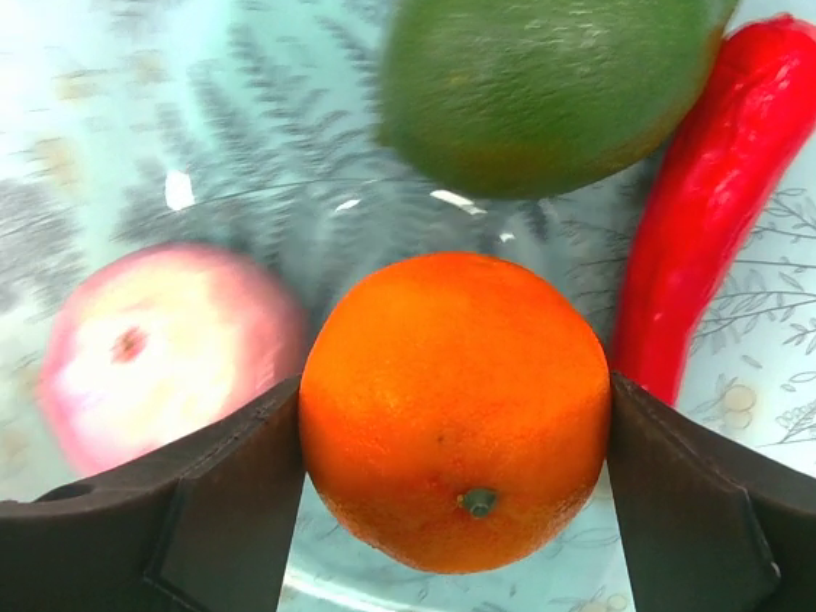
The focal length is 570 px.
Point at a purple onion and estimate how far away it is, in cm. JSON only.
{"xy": [161, 344], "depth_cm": 15.2}
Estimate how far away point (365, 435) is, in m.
0.112
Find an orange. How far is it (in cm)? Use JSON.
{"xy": [453, 403], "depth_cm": 11.0}
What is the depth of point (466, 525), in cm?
11.5
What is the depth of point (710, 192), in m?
0.142
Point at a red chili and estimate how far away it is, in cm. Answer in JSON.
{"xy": [719, 179], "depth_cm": 14.0}
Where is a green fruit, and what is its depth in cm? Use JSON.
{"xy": [545, 63], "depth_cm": 11.4}
